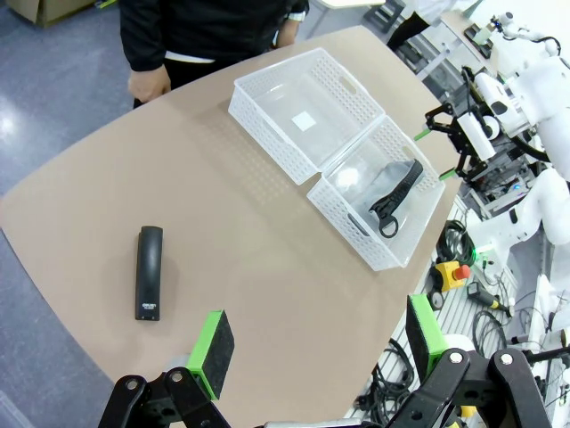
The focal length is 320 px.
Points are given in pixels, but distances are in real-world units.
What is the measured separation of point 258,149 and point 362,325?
35.9 cm

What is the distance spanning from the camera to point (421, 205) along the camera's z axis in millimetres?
674

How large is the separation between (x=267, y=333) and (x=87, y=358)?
1.037 m

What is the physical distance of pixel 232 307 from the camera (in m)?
0.442

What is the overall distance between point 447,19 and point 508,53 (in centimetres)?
120.5

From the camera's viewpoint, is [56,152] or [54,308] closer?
[54,308]

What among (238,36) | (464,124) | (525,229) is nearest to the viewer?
(464,124)

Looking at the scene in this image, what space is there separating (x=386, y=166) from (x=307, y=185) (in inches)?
9.14

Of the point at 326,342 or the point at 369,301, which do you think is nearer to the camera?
the point at 326,342

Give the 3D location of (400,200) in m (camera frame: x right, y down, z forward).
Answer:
(0.205, -0.033, 0.552)

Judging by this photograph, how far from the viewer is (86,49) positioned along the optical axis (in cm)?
150.2

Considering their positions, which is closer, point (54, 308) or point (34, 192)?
point (54, 308)

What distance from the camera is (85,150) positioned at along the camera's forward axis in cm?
42.0

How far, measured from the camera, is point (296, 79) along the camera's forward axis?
692 mm

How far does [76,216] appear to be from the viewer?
1.258 ft

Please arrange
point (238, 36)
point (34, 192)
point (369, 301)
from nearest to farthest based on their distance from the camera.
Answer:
point (34, 192), point (369, 301), point (238, 36)

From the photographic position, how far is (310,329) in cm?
48.1

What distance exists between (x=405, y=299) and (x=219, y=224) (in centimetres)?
38.6

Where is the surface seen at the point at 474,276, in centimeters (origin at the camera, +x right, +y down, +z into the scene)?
(62.7, 19.3, 93.8)

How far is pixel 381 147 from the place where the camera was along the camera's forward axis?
0.719m

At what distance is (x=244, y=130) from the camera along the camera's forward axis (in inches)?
22.44

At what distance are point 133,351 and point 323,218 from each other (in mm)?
381

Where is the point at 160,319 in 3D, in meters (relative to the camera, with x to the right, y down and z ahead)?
(-0.165, 0.133, 0.390)
